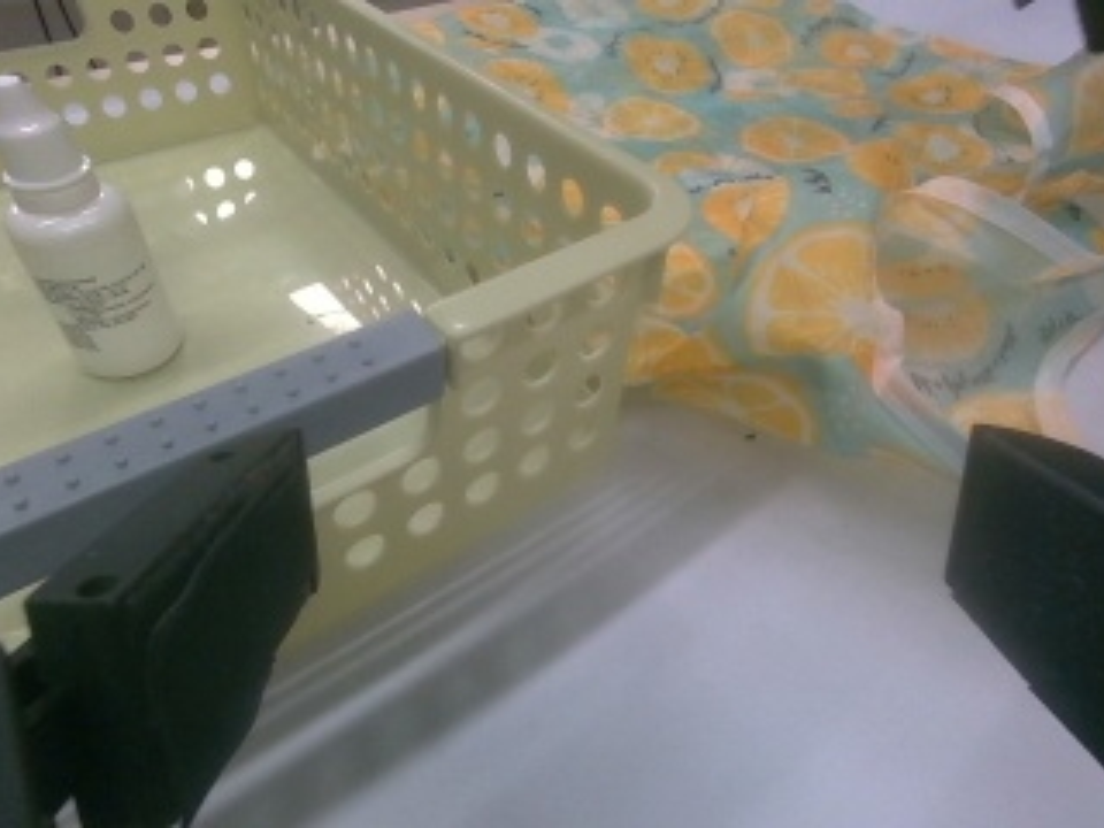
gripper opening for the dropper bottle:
0.03m
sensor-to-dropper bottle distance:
0.20m
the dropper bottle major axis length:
0.08m
